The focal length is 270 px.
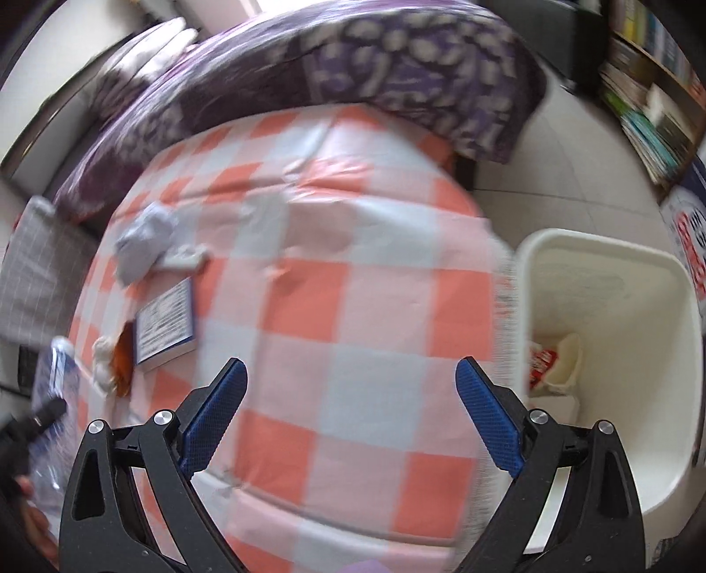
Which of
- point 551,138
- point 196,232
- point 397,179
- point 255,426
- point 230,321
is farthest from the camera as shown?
point 551,138

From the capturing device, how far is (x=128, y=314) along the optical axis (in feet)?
0.775

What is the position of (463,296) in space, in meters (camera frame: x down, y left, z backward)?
(0.005, -0.067, -0.157)

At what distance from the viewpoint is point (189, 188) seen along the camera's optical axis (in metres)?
0.267

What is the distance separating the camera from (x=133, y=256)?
202mm

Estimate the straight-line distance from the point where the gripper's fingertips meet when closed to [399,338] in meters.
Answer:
0.040

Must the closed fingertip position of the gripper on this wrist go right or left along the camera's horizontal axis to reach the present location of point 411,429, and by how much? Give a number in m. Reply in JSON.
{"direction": "right", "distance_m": 0.032}

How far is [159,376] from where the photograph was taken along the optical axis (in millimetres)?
194

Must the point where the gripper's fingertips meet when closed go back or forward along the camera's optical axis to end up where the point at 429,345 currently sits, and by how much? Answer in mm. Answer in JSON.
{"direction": "forward", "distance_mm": 22}

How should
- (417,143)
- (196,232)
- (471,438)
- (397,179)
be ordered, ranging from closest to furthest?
(471,438)
(397,179)
(196,232)
(417,143)

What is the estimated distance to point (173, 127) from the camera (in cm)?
36.6

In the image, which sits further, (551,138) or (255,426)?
(551,138)

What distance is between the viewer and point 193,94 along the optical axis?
0.316 m

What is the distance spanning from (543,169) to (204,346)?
2.308ft

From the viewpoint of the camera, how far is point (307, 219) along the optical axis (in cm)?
20.1

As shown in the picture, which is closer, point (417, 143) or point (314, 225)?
point (314, 225)

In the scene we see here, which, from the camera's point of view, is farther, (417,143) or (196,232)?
(417,143)

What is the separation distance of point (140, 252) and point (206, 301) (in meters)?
0.097

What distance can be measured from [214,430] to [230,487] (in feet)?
0.410

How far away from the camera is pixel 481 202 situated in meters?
0.478

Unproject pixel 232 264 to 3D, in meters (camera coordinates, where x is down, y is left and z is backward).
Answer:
(-0.020, 0.102, -0.214)

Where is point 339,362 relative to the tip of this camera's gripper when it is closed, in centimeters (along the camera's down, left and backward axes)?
(0.9, 0.9, -3.3)

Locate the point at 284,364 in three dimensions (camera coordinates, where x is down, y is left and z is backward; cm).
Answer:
(5.0, 4.5, -17.0)

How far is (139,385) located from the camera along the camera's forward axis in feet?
0.646

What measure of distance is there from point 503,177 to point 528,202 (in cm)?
7.9

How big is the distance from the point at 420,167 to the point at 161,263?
10.82 inches

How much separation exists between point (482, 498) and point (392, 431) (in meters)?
0.072
